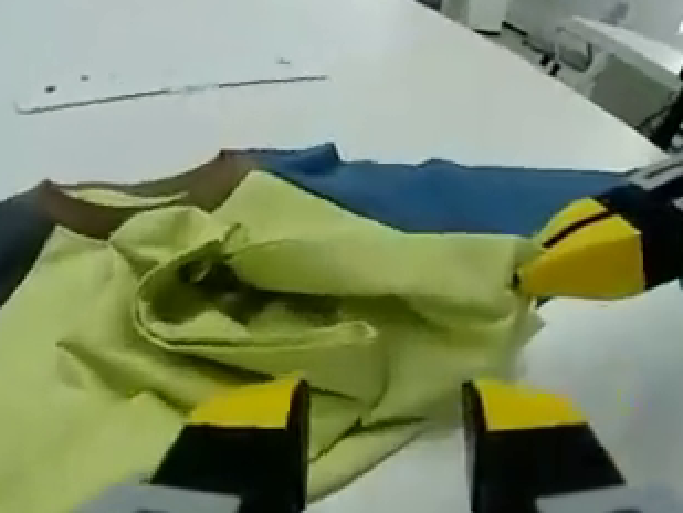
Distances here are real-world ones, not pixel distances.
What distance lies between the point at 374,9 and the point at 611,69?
178.7cm

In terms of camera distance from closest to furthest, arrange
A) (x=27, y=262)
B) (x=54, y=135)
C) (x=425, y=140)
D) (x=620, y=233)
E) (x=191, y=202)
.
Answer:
1. (x=620, y=233)
2. (x=27, y=262)
3. (x=191, y=202)
4. (x=54, y=135)
5. (x=425, y=140)

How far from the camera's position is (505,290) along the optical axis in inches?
6.54

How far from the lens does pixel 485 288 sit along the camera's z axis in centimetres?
16.7

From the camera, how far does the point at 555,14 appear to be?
3934 mm

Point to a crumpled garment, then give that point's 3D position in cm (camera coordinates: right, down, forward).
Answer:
(206,332), at (-5.2, 3.0, 17.3)

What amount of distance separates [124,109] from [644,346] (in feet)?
1.279

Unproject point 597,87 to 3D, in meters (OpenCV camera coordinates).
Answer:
(1.292, -0.823, 1.979)

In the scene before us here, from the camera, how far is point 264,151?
28.1cm

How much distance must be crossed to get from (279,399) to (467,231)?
0.692 ft

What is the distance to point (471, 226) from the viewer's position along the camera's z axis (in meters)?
0.294

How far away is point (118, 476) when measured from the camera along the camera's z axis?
13.6 cm

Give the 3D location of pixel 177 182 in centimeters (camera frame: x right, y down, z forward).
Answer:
(-9.2, -3.9, 24.8)

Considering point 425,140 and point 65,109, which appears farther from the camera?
point 425,140

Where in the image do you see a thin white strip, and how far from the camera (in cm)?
[173, 85], 34.4 cm

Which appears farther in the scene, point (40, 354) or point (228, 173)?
point (228, 173)

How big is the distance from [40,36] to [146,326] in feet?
1.280

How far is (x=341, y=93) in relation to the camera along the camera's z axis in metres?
0.403

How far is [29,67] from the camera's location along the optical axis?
1.037 feet
